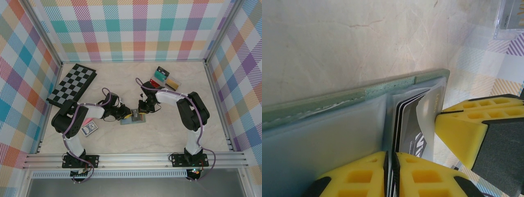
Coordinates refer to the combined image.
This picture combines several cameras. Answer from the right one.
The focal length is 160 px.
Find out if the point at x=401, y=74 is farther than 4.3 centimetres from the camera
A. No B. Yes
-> B. Yes
